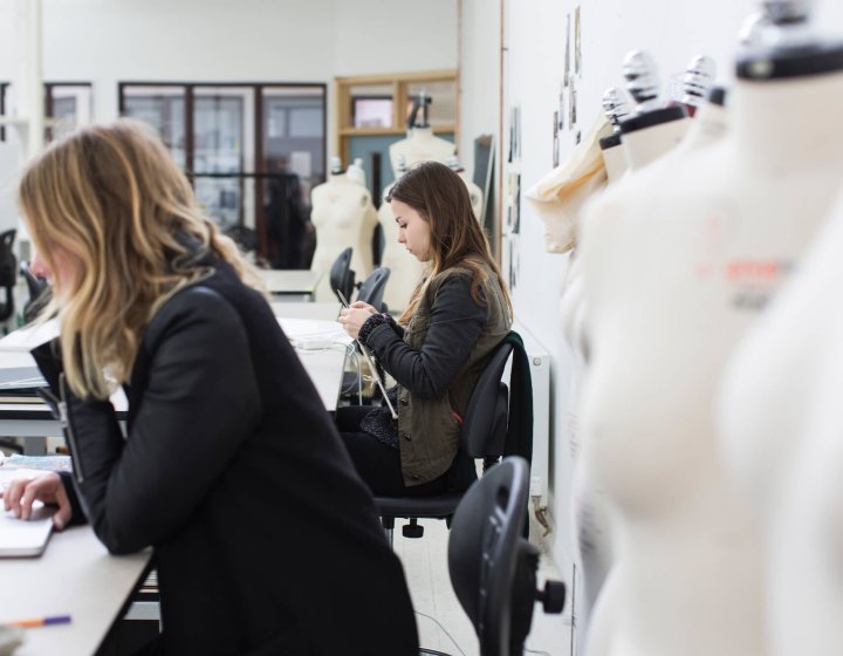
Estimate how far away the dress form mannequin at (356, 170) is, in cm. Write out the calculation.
Endpoints: (358, 157), (363, 186)
True size ≈ 19.7 cm
Size in pixels = sqrt((363 - 358)^2 + (186 - 157)^2) = 29 px
Focal length ≈ 1040 px
Depth = focal length * true size / size in pixels = 1040 * 19.7 / 29 = 706.5 cm
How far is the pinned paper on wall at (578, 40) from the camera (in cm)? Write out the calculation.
Endpoints: (577, 6), (578, 76)
True size ≈ 20.4 cm
Size in pixels = sqrt((578 - 577)^2 + (76 - 6)^2) = 70 px
Depth = focal length * true size / size in pixels = 1040 * 20.4 / 70 = 303.1 cm
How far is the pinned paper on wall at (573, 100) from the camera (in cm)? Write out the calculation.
Endpoints: (572, 77), (572, 129)
True size ≈ 15.5 cm
Size in pixels = 129 - 77 = 52 px
Depth = focal length * true size / size in pixels = 1040 * 15.5 / 52 = 310.0 cm
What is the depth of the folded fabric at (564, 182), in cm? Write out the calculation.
Endpoints: (608, 120), (544, 244)
True size ≈ 21.7 cm
Size in pixels = sqrt((608 - 544)^2 + (244 - 120)^2) = 140 px
Depth = focal length * true size / size in pixels = 1040 * 21.7 / 140 = 161.2 cm
